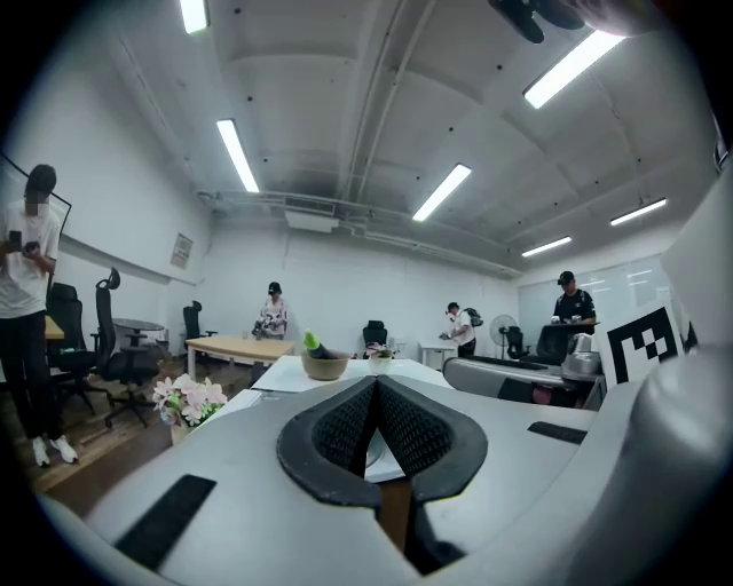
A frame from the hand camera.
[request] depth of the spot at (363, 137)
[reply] 1.95 metres.
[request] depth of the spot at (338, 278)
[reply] 3.45 metres.
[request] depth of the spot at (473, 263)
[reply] 4.23 metres.
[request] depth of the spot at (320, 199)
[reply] 2.51 metres.
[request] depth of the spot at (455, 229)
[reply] 3.11 metres.
